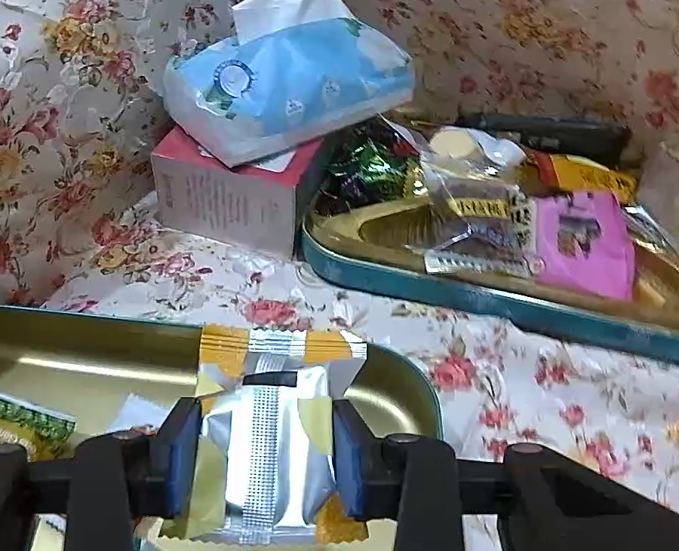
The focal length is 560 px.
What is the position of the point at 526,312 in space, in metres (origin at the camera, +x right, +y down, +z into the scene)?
(0.104, 0.020, 0.300)

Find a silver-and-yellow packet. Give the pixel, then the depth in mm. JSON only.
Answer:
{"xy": [269, 445], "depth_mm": 128}

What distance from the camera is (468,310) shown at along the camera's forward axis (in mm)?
310

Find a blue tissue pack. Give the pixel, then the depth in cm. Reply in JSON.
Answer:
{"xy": [292, 81], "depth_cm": 32.1}

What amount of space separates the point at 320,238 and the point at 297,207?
0.076 ft

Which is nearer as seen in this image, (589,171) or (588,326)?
(588,326)

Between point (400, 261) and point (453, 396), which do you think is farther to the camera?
point (400, 261)

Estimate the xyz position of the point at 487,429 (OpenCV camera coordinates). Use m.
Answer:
(0.074, 0.075, 0.263)

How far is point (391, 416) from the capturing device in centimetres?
26.2

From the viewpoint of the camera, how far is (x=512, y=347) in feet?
0.949

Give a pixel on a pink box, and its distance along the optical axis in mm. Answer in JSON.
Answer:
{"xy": [231, 196], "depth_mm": 338}

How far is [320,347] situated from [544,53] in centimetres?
33.7

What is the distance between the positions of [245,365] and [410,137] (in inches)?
10.40

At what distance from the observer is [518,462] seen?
0.087 meters

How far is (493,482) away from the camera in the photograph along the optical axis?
0.088m

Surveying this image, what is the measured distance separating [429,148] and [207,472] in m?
0.293

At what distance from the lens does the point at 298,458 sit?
0.126 meters

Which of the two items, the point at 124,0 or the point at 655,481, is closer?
the point at 655,481

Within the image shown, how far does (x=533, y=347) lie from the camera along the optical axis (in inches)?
11.29

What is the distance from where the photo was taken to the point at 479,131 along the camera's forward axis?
402 mm
